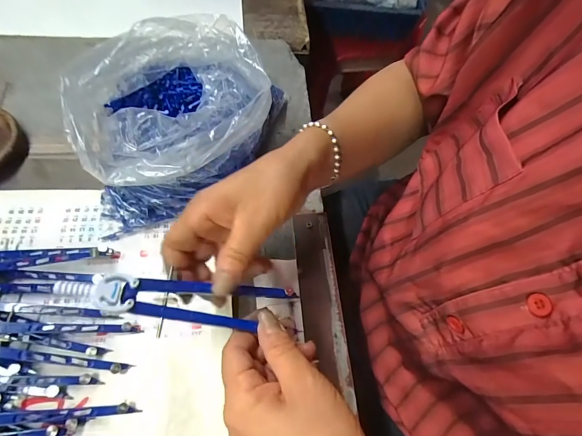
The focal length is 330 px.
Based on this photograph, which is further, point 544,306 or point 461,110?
point 461,110

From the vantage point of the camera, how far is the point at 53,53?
44.0 centimetres

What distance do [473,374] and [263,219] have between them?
176 millimetres

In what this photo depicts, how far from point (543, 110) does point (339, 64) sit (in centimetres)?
67.6

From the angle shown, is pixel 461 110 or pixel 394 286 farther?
pixel 394 286

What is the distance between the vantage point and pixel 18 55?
434mm

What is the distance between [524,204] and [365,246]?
24.3 cm

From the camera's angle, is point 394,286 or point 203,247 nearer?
point 203,247

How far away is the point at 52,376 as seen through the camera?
26.3cm

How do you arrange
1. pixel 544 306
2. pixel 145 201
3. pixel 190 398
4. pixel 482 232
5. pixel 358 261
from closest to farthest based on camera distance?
1. pixel 544 306
2. pixel 482 232
3. pixel 190 398
4. pixel 145 201
5. pixel 358 261

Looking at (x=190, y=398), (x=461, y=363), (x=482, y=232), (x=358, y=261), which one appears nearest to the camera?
(x=482, y=232)

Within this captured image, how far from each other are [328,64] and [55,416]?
791mm

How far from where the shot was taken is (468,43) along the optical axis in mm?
249

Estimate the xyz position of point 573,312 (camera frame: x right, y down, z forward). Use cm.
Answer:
(14.7, 4.9, 17.0)

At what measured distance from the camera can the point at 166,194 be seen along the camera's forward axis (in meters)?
0.310

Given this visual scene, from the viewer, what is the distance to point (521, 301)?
0.638ft

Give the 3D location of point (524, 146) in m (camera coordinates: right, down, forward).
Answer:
(0.142, -0.043, 0.199)

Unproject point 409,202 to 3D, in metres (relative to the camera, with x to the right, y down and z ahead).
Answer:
(0.115, -0.015, 0.317)

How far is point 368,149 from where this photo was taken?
31.1cm

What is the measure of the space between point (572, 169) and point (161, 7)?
0.628m

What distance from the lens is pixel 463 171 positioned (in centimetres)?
22.9

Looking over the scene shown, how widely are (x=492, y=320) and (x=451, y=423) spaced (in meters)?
0.192

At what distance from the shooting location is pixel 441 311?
0.791ft
